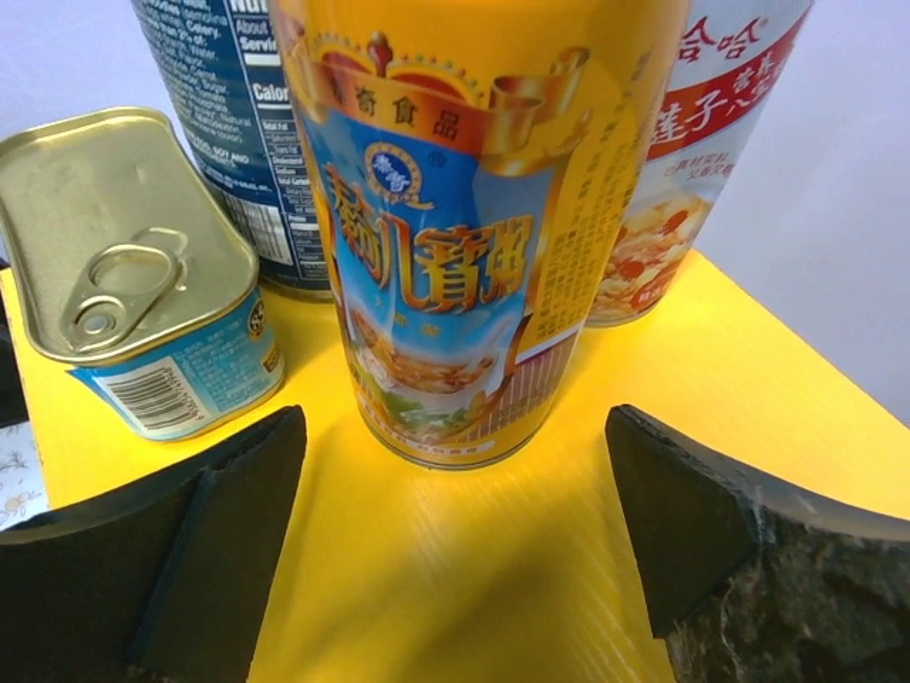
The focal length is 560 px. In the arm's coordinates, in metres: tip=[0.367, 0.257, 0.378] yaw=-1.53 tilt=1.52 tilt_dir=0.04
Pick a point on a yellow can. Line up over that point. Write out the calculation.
Yellow can: pixel (468, 214)
Spot straight below the gripper: (455, 450)
Offset right in the picture ≈ 0.000 m
Offset up in the picture ≈ -0.008 m (measured in the arm's xy plane; from this camera angle, the point appears above the landing spot)
Picture right, in the arm's axes = (cos(yaw), sin(yaw)) = (cos(-1.53), sin(-1.53)) = (0.041, -0.999)
Picture up, in the arm's axes = (-sin(yaw), cos(yaw)) = (0.999, 0.041)
Move = offset right · picture right + offset up · picture up = 0.000 · (0.041, -0.999) + (-0.008) · (0.999, 0.041) = (-0.008, 0.000) m
Target = tip + move = (0.367, 0.257) + (-0.008, 0.000) = (0.359, 0.257) m
Length of the move = √((-0.008)² + 0.000²) = 0.008 m
Lined up before the move (within 0.02 m)? 0.008 < 0.02, so yes
